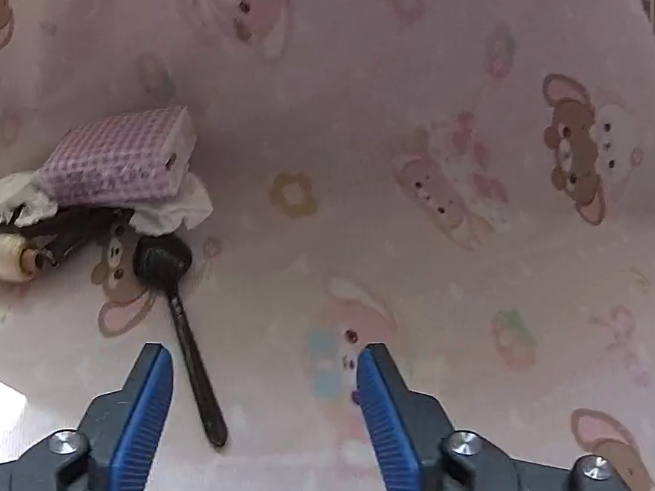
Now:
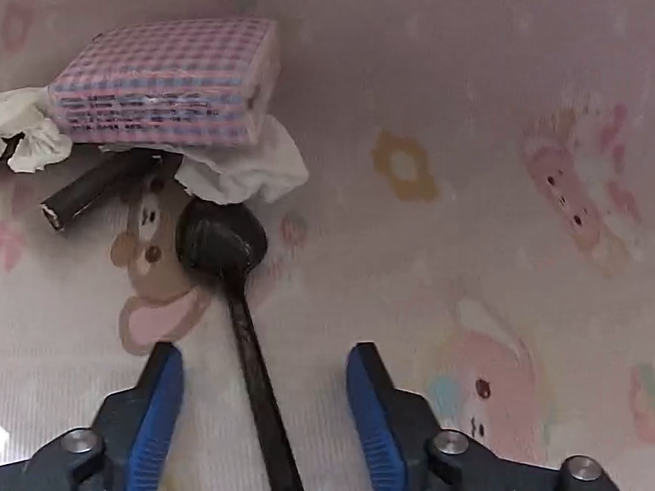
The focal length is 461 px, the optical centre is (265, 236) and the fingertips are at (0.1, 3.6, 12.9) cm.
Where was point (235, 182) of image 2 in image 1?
[167, 219]
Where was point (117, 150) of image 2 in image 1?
[89, 209]
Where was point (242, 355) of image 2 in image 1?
[178, 331]
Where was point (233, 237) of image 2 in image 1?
[170, 257]
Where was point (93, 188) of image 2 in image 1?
[76, 236]
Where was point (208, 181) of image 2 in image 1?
[150, 221]
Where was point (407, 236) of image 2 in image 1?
[294, 241]
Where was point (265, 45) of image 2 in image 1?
[177, 125]
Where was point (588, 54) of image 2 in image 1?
[419, 82]
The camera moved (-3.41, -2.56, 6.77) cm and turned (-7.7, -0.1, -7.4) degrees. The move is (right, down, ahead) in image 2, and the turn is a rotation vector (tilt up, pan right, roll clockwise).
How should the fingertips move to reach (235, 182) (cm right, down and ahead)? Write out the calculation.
Match in image 1: (167, 219)
Lens distortion: small
Corrected for the turn = (167, 219) rotated by (7.7, 0.1, 7.4) degrees = (173, 144)
Parallax in x = 173 - 235 = -62 px
Pixels from centre = 173 - 265 = -92 px
Depth = (focal length * move right - pixels from centre * move ahead) / parallax = (461 * (-3.41) - (-92) * 6.77) / (-62) = (-1572.01 - (-622.84)) / (-62) = -949.17 / (-62) = 15.3 cm
Right of the camera = (x - centre x) * depth / focal length = (235 - 265) * 15.3 / 461 = -1.0 cm
Down from the camera = (y - centre y) * depth / focal length = (182 - 236) * 15.3 / 461 = -1.8 cm
From the fingertips = (right, down, depth) - fingertips = (-1.0, -1.8, 15.3) - (0.1, 3.6, 12.9) = (-1.1, -5.4, 2.4) cm
Would the fingertips close on that exact spot? no
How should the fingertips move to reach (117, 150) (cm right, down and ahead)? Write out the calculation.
Match in image 1: (89, 209)
Lens distortion: small
Corrected for the turn = (89, 209) rotated by (7.7, 0.1, 7.4) degrees = (95, 123)
Parallax in y = 123 - 150 = -27 px
Pixels from centre = 123 - 236 = -113 px
Depth = (focal length * move down - pixels from centre * move ahead) / parallax = (461 * (-2.56) - (-113) * 6.77) / (-27) = (-1180.16 - (-765.01)) / (-27) = -415.15 / (-27) = 15.4 cm
Right of the camera: about -5.2 cm
Down from the camera: about -3.0 cm
From the fingertips = (right, down, depth) - fingertips = (-5.2, -3.0, 15.4) - (0.1, 3.6, 12.9) = (-5.3, -6.6, 2.5) cm
Would the fingertips close on that exact spot? no
